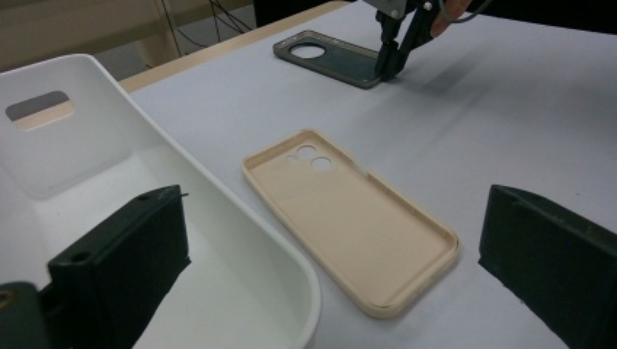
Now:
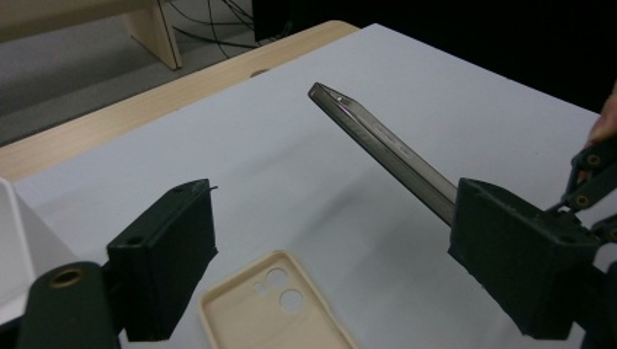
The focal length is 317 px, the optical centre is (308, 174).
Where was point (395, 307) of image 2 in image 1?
[413, 162]
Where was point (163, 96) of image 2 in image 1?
[189, 60]
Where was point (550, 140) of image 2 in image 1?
[542, 50]
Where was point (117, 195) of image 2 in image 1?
[161, 115]
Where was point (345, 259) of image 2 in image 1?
[365, 137]
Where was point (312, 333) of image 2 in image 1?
[342, 181]
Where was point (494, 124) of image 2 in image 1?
[488, 45]
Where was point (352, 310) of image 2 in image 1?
[375, 166]
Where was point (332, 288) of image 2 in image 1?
[356, 155]
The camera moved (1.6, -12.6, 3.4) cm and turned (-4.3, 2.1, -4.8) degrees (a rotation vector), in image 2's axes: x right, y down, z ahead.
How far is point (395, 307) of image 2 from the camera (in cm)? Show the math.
Match in image 1: (413, 162)
Lens distortion: small
With the camera's turn undone = (413, 162) rotated by (4.3, -2.1, 4.8) degrees = (402, 147)
Disparity in y = 147 − 307 = -160 px
Pixels from centre = 147 − 174 = -27 px
Depth = (focal length × move down − pixels from centre × move ahead) / disparity = (317 × (-12.6) − (-27) × 3.4) / (-160) = (-3994.2 − (-91.8)) / (-160) = -3902.4 / (-160) = 24.4 cm
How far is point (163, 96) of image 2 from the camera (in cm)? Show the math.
Match in image 1: (189, 60)
Lens distortion: small
With the camera's turn undone = (189, 60) rotated by (4.3, -2.1, 4.8) degrees = (183, 20)
Disparity in y = 20 − 96 = -76 px
Pixels from centre = 20 − 174 = -154 px
Depth = (focal length × move down − pixels from centre × move ahead) / disparity = (317 × (-12.6) − (-154) × 3.4) / (-76) = (-3994.2 − (-523.6)) / (-76) = -3470.6 / (-76) = 45.7 cm
